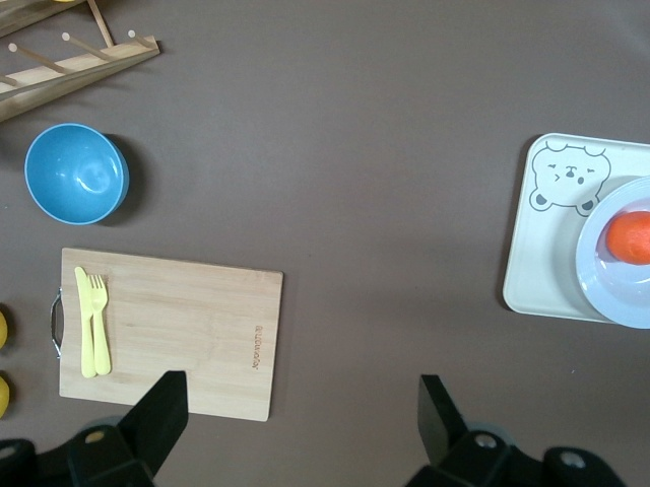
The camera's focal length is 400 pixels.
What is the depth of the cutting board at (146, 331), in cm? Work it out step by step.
True size: about 32.7 cm
Edge pixels: (64, 322), (276, 347)
Size in the image = sqrt((276 - 64)^2 + (347 - 322)^2) = 213 px
Distance from the camera = focal length * true size / size in the image = 400 * 32.7 / 213 = 61.4 cm
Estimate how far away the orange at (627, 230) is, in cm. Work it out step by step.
True size: about 6.8 cm
Edge pixels: (627, 213), (627, 262)
Size in the image = 262 - 213 = 49 px
Distance from the camera = focal length * true size / size in the image = 400 * 6.8 / 49 = 55.5 cm
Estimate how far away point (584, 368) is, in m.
0.607
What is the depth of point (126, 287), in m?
0.586
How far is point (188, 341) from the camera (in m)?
0.597
